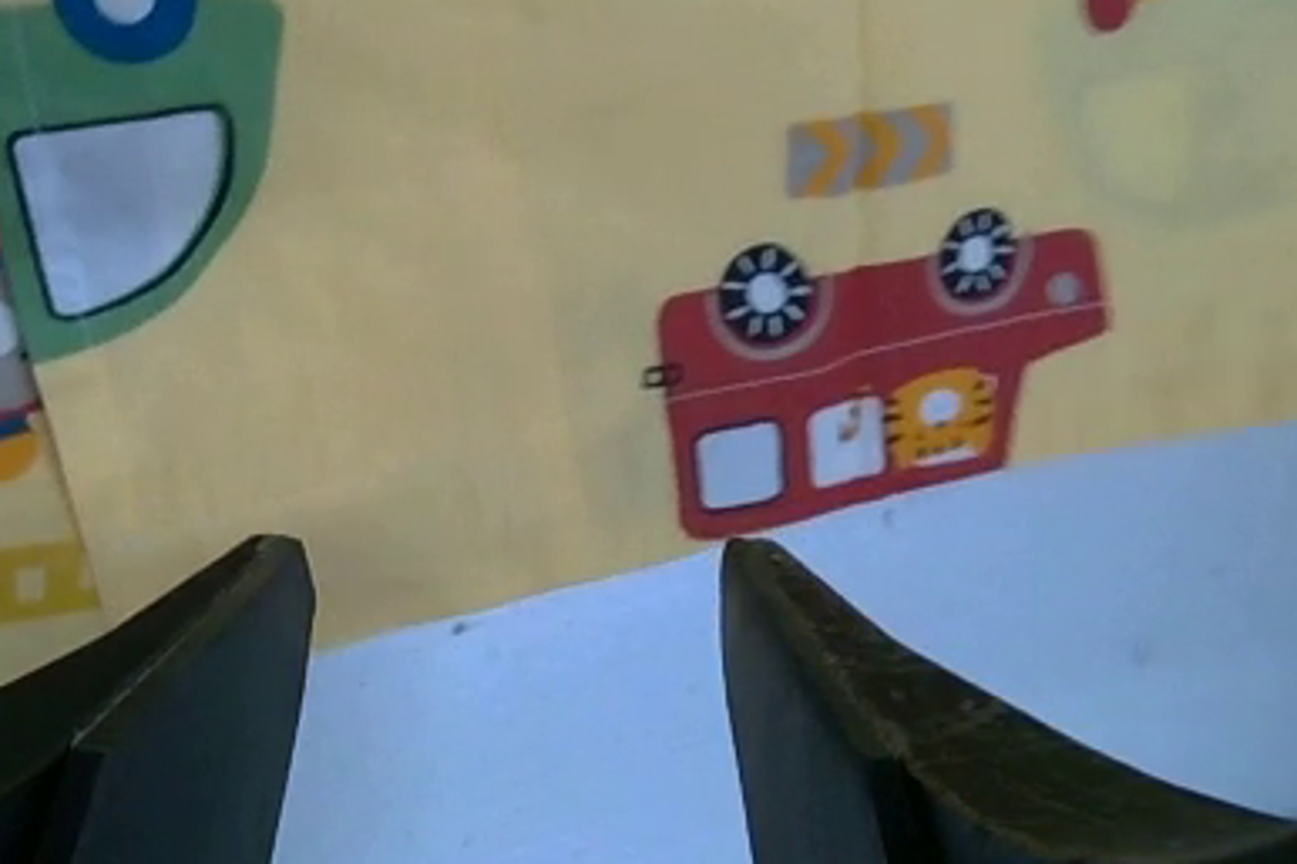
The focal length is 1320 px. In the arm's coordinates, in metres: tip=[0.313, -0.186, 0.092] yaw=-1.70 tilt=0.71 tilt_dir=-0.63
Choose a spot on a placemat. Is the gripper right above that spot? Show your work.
Placemat: pixel (482, 99)
Spot straight below the gripper: (347, 403)
Gap right in the image ~ 0.024 m
Gap up in the image ~ 0.048 m
Image right, in the arm's axes = (cos(yaw), sin(yaw)) = (cos(-1.70), sin(-1.70)) = (-0.129, -0.992)
Image up, in the arm's axes = (-sin(yaw), cos(yaw)) = (0.992, -0.129)
Move = gap right * image right + gap up * image up = 0.024 * (-0.129, -0.992) + 0.048 * (0.992, -0.129) = (0.045, -0.030) m
Target = tip + move = (0.313, -0.186) + (0.045, -0.030) = (0.358, -0.216) m
Distance to move = sqrt(0.045**2 + (-0.030)**2) = 0.054 m
Lined up (within 0.02 m)? 0.054 >= 0.02, so no
